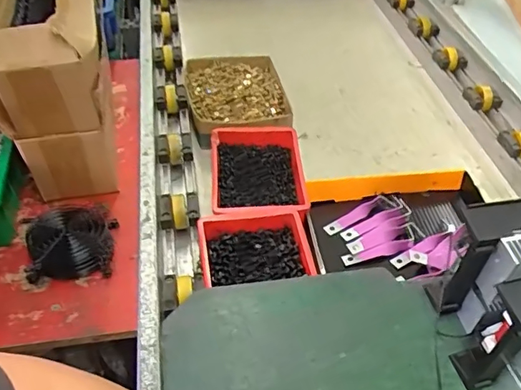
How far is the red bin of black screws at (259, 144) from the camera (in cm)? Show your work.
Opposite edges: (211, 170), (302, 170)
Actual size ≈ 13.8 cm
Apparent size = 302 - 211 = 91 px
Focal length ≈ 500 px
Distance = focal length × actual size / apparent size = 500 × 13.8 / 91 = 75.8 cm
